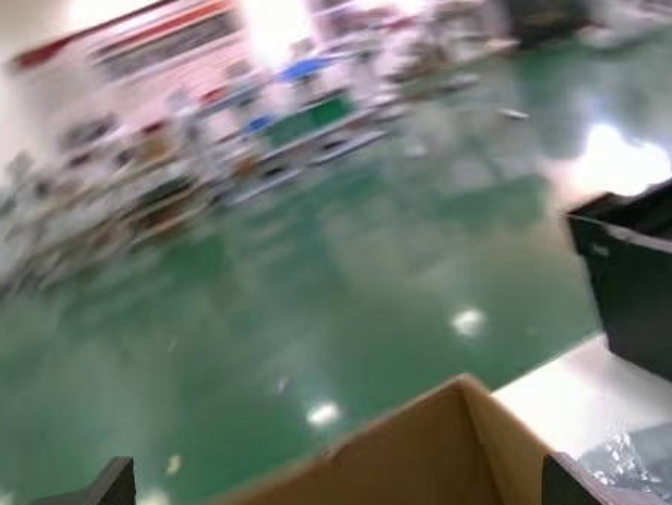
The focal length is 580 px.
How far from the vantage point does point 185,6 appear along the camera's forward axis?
560.2 cm

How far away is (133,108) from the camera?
577.8 cm

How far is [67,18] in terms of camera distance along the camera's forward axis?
5366 millimetres

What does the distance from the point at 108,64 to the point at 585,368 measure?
5.956 metres

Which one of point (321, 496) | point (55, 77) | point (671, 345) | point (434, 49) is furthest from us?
point (55, 77)

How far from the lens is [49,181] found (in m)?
5.577

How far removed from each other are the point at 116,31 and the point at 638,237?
596.4 centimetres

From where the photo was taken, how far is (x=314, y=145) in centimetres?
618.3

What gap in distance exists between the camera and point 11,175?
17.757 feet

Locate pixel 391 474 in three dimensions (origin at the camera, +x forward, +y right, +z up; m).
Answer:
(0.402, 0.038, -0.151)

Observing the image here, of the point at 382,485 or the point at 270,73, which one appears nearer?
the point at 382,485

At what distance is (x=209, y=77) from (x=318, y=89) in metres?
1.138

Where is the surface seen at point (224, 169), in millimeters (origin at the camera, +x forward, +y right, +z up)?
(6124, -1190, 883)

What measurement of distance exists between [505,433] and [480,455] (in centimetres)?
6.5

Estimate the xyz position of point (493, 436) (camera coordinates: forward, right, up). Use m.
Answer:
(0.385, 0.102, -0.119)

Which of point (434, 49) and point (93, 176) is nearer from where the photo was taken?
point (434, 49)

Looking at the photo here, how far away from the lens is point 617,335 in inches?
22.83

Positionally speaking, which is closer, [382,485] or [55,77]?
[382,485]

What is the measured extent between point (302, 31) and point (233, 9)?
73.3 cm

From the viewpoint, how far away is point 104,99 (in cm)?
568.4

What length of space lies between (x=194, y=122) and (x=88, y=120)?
104.8 centimetres

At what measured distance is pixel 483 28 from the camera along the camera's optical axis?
4726 mm

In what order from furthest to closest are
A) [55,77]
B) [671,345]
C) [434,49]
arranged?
[55,77], [434,49], [671,345]
